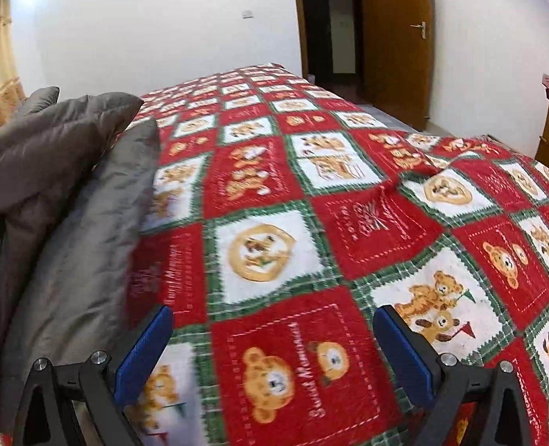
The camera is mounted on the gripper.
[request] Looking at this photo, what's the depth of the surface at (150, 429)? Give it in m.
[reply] Depth: 0.085 m.
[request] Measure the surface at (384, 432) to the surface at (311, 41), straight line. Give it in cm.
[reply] Looks like 402.9 cm.
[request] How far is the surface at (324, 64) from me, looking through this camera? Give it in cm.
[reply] Maybe 318.5 cm.
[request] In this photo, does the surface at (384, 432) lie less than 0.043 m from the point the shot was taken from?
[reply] no
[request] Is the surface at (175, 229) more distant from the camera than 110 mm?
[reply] yes
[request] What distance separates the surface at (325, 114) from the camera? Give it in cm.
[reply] That's 38.4 cm.
